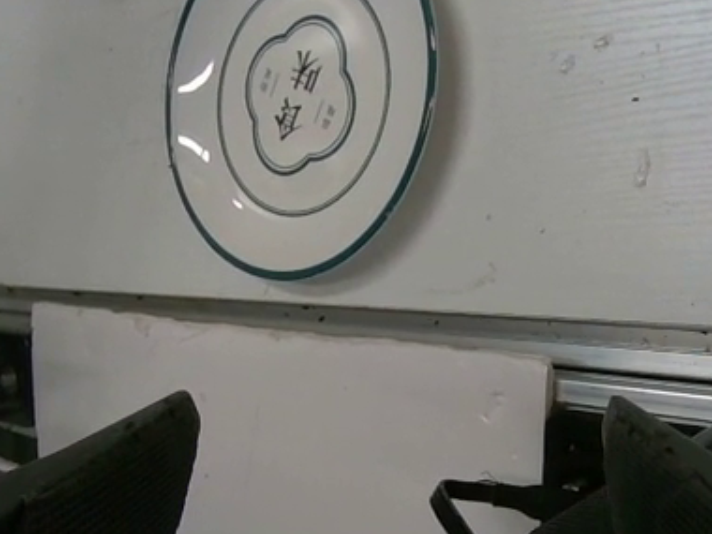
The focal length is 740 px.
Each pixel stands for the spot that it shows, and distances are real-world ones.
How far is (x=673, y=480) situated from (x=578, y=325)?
19.0 cm

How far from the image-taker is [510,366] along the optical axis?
0.980 feet

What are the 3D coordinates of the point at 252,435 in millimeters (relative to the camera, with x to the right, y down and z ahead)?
(-56, 92, 401)

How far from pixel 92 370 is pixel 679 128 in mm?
398

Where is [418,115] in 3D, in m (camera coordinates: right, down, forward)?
(0.028, -0.066, 0.326)

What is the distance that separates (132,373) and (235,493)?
0.112 metres

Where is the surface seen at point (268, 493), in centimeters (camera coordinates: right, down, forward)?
(-4.7, 12.3, 39.3)

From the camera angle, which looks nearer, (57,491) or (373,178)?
(57,491)

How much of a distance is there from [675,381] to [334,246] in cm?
16.6

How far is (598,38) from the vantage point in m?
0.280

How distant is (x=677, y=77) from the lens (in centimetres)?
26.1

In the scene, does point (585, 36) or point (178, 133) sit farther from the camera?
point (178, 133)

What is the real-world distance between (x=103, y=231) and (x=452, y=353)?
0.924ft

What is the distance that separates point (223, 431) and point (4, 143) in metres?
0.312

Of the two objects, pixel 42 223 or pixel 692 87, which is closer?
pixel 692 87

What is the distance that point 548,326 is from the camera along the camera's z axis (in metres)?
0.294

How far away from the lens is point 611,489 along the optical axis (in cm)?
13.3

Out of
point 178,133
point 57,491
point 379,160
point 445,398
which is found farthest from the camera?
point 178,133

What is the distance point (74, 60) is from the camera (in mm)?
519

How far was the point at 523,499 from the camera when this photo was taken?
0.894 feet

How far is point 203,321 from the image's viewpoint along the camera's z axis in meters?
0.436

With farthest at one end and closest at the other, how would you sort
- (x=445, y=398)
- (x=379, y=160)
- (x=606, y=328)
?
1. (x=379, y=160)
2. (x=445, y=398)
3. (x=606, y=328)

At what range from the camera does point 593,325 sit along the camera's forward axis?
28.1 cm
